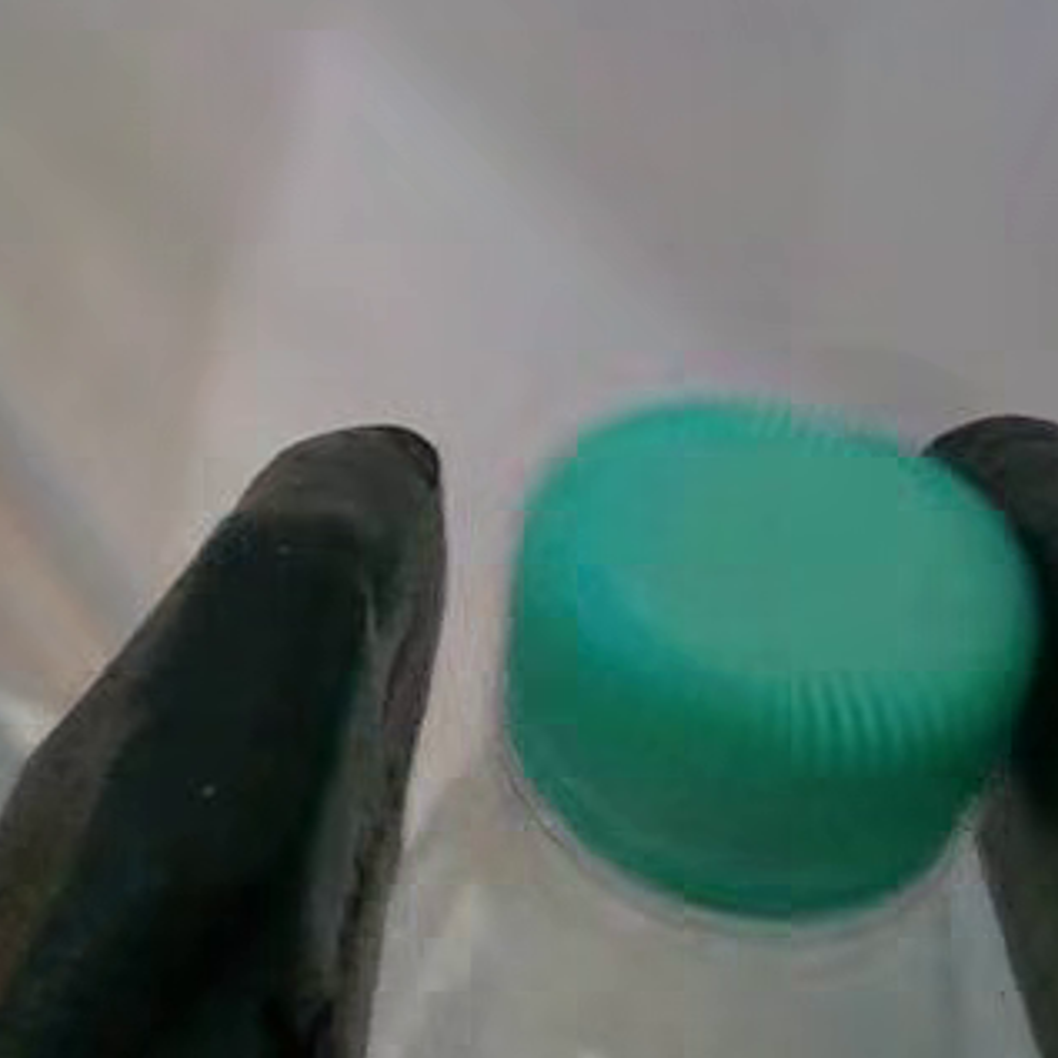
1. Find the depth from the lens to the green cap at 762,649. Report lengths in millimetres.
The z-distance from the camera to the green cap at 762,649 is 73mm.
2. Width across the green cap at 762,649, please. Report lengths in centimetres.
The green cap at 762,649 is roughly 3.0cm across.
